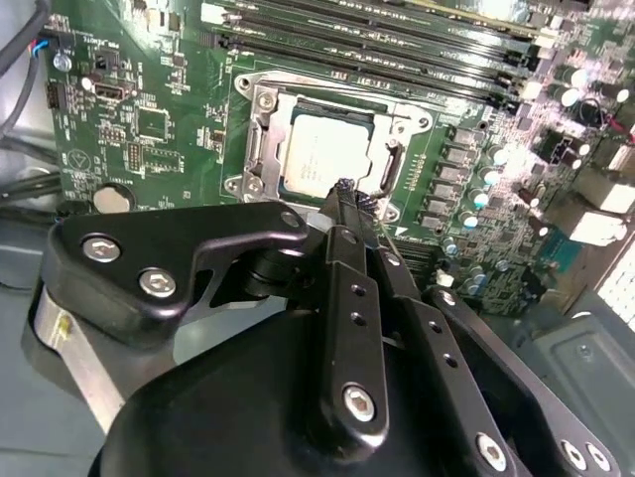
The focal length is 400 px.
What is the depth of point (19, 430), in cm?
15.9
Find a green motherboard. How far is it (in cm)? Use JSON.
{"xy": [514, 84], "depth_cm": 18.6}
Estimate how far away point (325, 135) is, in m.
0.200
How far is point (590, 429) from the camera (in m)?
0.179
